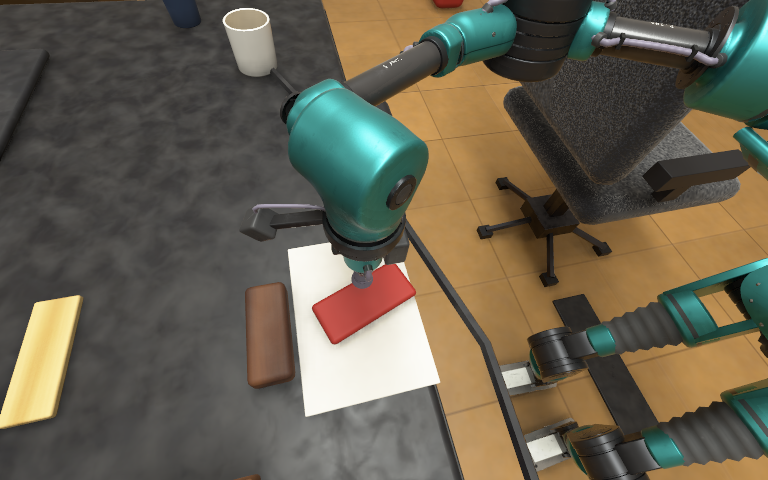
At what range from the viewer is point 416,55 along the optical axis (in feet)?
0.94

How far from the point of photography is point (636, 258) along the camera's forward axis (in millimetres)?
1414

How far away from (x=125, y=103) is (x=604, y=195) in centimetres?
108.7

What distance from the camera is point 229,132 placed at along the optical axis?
603 millimetres

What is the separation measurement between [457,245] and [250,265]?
1042 mm

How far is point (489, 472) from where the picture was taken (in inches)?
38.62

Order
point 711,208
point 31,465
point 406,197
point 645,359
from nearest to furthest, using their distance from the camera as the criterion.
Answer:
point 406,197 < point 31,465 < point 645,359 < point 711,208

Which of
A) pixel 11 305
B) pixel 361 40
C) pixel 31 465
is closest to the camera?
pixel 31 465

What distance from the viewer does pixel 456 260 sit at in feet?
4.43

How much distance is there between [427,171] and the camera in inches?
62.86

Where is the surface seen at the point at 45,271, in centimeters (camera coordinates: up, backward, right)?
(-4.2, -44.4, -44.7)

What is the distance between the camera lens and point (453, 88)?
77.10 inches

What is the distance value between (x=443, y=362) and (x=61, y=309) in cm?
99.5

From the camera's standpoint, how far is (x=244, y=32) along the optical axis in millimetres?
613

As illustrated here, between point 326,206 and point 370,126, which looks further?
point 326,206

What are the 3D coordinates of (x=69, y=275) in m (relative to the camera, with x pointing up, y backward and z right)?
(-0.047, -0.443, -0.414)

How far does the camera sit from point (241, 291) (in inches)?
17.61

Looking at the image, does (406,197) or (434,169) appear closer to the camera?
(406,197)

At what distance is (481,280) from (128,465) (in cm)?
116.3

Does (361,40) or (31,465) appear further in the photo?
(361,40)

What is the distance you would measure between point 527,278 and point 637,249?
0.54 metres

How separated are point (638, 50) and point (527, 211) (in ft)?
3.68

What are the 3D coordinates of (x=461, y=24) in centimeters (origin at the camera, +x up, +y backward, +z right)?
(19.7, -30.8, 7.1)
